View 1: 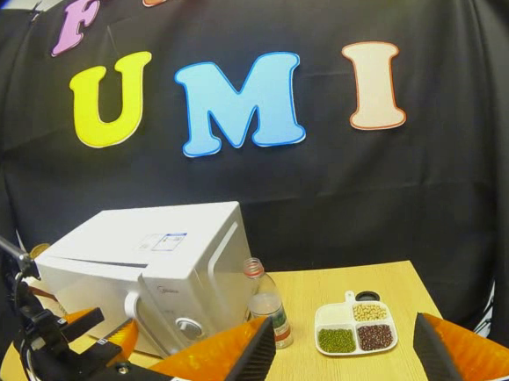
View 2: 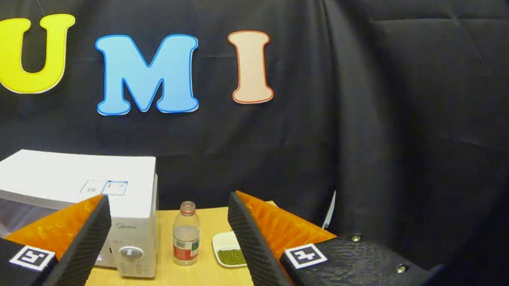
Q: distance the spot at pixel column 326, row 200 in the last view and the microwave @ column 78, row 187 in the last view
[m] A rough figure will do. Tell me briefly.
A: About 1.05 meters.
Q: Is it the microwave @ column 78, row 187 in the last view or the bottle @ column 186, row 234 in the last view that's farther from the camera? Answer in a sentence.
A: It would be the bottle.
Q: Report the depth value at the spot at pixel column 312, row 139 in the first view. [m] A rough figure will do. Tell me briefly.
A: Somewhere near 0.72 meters.
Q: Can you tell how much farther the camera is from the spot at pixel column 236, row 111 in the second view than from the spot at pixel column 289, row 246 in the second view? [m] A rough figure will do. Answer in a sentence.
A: The spot at pixel column 236, row 111 in the second view sits 0.73 meters further back.
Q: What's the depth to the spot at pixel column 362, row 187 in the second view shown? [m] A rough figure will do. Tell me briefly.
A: About 0.83 meters.
